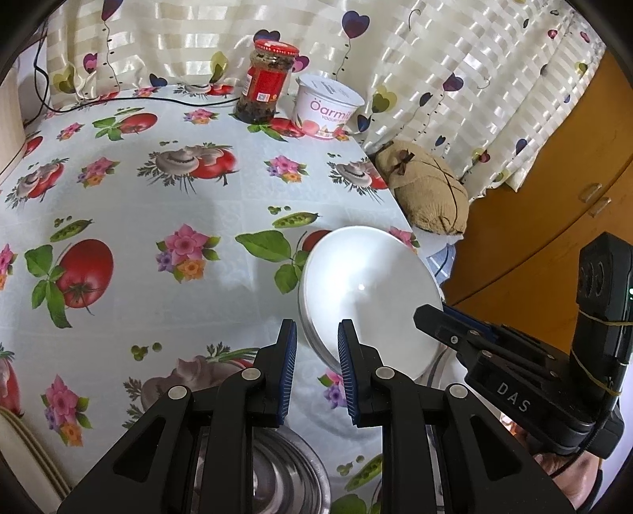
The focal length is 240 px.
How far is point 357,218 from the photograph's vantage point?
291mm

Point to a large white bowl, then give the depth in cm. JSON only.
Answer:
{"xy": [372, 293], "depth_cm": 18.5}

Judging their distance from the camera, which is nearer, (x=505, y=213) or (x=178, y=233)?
(x=178, y=233)

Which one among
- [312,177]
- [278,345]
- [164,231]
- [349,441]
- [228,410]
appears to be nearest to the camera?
[228,410]

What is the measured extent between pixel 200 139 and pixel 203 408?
0.32 m

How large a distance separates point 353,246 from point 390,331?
0.228ft

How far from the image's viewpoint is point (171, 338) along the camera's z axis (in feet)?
0.49

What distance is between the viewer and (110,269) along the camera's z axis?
0.15 metres

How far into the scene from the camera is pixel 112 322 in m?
0.14

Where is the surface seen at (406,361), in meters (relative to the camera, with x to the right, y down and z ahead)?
(0.063, 0.066, 0.150)

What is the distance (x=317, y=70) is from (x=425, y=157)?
35.2 centimetres

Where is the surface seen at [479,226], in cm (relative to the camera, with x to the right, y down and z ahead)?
(62.9, -14.7, 76.5)

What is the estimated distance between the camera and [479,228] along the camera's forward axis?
30.25 inches

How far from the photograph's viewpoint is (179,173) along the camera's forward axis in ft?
0.74

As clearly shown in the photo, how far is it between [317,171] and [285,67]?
0.536 ft

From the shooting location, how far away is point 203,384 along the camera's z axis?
144 millimetres

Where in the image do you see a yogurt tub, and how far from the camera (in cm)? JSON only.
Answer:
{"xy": [326, 109], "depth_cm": 31.3}

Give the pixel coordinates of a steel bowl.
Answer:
(289, 475)

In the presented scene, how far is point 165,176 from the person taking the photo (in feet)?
0.71

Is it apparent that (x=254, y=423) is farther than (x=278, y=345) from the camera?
No

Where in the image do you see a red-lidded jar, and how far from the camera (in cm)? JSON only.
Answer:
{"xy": [267, 81], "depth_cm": 26.4}
